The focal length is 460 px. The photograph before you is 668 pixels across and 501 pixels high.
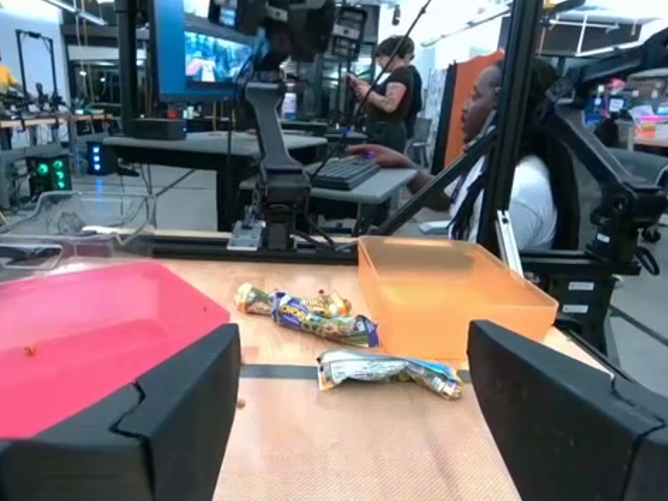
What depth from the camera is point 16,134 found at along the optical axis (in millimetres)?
4613

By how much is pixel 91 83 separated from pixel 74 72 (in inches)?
8.93

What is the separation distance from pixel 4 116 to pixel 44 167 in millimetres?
652

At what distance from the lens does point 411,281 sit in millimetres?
724

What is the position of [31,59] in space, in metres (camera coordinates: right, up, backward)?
(-3.184, 2.012, -4.618)

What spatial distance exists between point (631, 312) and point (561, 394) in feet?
11.690

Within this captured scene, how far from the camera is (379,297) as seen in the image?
546 millimetres

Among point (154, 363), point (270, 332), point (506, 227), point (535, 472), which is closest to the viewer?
point (535, 472)

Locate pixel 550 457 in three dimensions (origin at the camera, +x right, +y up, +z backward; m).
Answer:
(0.036, -0.035, -0.077)

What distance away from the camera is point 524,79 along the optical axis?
2.373 ft

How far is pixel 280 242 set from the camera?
2.558 feet

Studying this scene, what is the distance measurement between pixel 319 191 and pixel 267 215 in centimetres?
33.2

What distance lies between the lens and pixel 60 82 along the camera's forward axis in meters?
4.869

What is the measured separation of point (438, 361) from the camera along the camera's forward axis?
495mm

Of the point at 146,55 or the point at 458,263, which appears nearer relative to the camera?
the point at 458,263

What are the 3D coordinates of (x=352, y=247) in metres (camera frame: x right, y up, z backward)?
(0.032, 0.005, -0.815)

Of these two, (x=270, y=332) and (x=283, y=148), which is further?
(x=283, y=148)

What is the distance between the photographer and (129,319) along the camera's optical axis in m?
0.509

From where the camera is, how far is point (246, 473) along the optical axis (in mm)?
320

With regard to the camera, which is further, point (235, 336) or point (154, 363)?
point (154, 363)

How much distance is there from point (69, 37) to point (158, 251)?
5.437 meters

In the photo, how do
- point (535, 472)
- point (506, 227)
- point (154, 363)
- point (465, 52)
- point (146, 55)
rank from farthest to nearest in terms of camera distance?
point (465, 52), point (146, 55), point (506, 227), point (154, 363), point (535, 472)

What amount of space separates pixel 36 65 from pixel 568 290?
5627 millimetres
